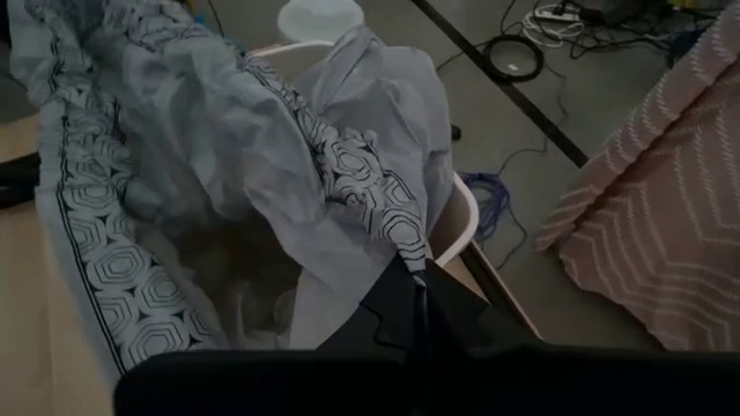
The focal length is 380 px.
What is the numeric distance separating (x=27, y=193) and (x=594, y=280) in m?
1.297

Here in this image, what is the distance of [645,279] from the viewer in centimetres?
98.8

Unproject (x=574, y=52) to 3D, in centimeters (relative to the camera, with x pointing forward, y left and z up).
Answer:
(182.7, -98.9, 78.1)

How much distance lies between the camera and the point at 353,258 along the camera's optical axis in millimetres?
134

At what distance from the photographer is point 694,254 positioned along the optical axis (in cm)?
86.4

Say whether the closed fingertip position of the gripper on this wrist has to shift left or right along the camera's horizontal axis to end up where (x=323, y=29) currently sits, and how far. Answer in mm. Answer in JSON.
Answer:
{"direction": "left", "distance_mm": 69}

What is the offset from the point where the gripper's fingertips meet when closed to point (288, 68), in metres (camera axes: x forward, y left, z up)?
(0.197, 0.080, 0.135)

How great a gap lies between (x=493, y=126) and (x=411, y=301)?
1.623 meters

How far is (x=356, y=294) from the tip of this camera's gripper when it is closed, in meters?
0.032

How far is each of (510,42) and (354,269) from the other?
202.2 centimetres

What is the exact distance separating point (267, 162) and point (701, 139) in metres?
0.896

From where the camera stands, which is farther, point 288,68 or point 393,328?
point 288,68

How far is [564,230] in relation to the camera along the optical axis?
45.20 inches

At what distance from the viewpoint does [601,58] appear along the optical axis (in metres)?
1.807

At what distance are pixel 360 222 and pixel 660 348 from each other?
133.7cm

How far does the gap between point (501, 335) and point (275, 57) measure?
0.295m

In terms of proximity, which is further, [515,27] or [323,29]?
[515,27]

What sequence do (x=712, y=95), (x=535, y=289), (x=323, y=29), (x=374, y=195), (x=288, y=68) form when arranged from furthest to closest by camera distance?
(x=535, y=289), (x=712, y=95), (x=323, y=29), (x=288, y=68), (x=374, y=195)

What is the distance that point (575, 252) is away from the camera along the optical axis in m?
1.110

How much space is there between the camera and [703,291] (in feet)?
2.893

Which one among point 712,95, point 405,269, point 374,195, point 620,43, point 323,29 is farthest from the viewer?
point 620,43

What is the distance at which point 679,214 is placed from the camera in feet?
2.703

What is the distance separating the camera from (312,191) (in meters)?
0.140

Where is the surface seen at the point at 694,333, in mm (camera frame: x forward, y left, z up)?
(950, -824, -315)

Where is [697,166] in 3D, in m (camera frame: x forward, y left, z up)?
(0.745, -0.653, 0.089)

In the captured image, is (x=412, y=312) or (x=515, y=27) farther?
(x=515, y=27)

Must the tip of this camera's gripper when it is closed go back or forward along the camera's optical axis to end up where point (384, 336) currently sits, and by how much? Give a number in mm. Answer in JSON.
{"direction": "back", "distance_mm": 48}
